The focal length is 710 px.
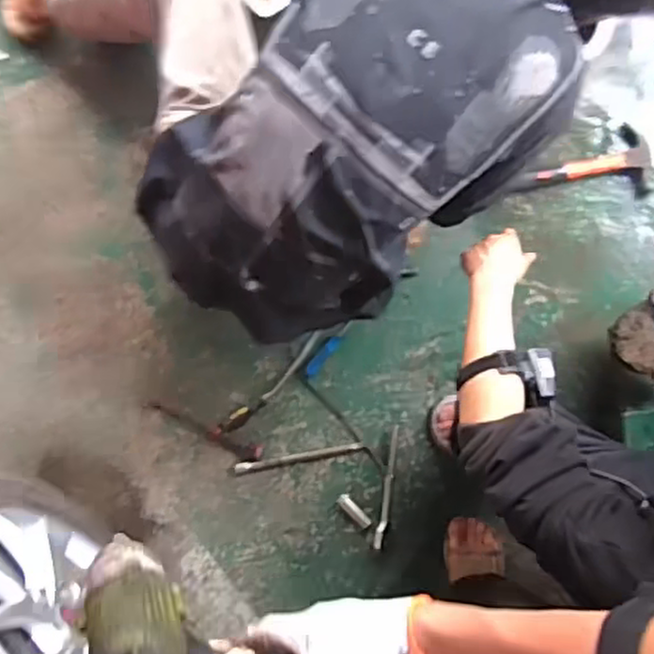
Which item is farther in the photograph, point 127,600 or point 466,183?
point 466,183

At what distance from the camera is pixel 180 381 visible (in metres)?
1.370

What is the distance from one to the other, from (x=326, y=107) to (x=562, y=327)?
67.5 centimetres

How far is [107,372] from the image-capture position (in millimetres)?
1336

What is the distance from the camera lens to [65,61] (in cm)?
148.5

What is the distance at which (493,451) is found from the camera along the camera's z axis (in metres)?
0.785

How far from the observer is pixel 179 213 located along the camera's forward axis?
3.321 ft

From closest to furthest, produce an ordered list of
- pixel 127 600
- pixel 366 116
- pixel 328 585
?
pixel 127 600, pixel 366 116, pixel 328 585

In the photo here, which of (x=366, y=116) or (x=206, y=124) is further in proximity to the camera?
(x=206, y=124)

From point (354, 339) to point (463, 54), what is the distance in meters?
0.580

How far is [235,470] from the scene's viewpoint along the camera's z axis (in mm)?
1339

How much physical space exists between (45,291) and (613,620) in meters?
1.283

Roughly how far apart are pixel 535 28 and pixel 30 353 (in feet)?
3.239

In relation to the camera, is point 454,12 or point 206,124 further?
point 206,124

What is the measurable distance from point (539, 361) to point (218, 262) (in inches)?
17.48

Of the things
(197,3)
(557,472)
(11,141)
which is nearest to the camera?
(557,472)

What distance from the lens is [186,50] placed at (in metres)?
1.130

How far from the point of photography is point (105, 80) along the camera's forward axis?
1484 millimetres

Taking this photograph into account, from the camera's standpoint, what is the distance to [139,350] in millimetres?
1349

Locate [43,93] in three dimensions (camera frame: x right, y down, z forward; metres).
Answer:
(-0.529, -0.420, 1.396)

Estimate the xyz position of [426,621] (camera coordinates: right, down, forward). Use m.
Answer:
(0.064, 0.189, 0.429)

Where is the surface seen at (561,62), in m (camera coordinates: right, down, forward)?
(0.263, -0.287, 0.879)

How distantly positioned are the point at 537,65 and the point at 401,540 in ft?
2.651
